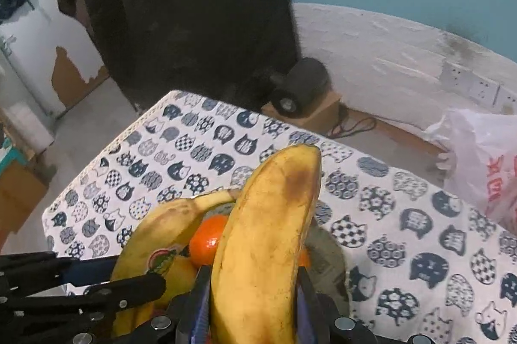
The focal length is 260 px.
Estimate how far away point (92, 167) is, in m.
0.456
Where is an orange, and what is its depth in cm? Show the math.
Pixel: (204, 241)
Edges: (196, 266), (213, 215)
Apparent span = √((213 - 196)² + (266 - 215)²) = 54 px
Real span ≈ 5.7 cm
Depth = focal length · real span / apparent span = 260 · 5.7 / 54 = 27.4 cm
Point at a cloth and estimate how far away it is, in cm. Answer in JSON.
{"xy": [431, 268], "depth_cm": 20.9}
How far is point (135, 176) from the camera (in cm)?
43.0
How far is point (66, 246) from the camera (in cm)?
35.9
